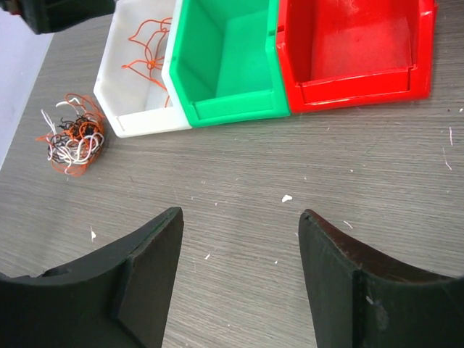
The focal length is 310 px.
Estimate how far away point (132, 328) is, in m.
0.084
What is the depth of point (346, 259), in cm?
8.4
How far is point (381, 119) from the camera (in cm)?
29.5
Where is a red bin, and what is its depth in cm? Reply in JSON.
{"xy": [354, 43], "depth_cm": 32.9}
